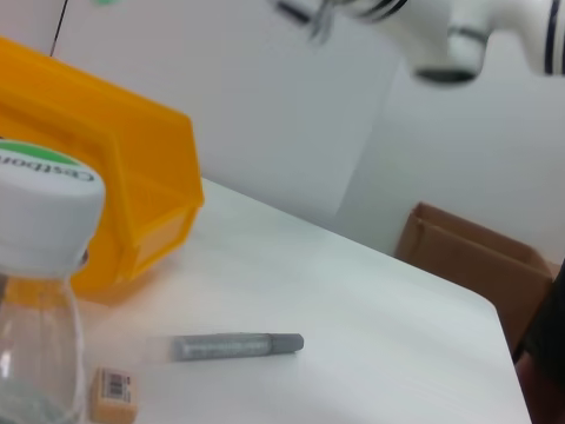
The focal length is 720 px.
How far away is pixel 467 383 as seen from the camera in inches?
23.44

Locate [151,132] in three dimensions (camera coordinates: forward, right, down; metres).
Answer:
(0.565, -0.104, -0.063)

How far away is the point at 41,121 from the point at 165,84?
452 millimetres

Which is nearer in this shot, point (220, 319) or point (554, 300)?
point (220, 319)

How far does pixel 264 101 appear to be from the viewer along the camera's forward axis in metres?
0.873

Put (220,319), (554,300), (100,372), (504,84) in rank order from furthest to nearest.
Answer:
1. (504,84)
2. (554,300)
3. (220,319)
4. (100,372)

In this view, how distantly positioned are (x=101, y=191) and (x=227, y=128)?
73.9 cm

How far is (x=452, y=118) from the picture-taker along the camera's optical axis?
10.149 feet

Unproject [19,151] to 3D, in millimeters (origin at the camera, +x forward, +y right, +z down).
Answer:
(155, -58, -13)

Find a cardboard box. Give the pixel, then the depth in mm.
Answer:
[471,260], 2808 mm

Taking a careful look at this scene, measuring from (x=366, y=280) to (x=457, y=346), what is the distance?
11.7cm

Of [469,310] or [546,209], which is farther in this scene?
[546,209]

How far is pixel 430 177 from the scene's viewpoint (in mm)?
3171

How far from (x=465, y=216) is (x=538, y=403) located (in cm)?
193.8

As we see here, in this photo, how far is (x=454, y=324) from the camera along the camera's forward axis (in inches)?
28.21

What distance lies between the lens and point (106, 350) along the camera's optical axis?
43.7cm

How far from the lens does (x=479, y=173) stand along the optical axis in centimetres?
315.6

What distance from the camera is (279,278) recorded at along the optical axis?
65.9 cm
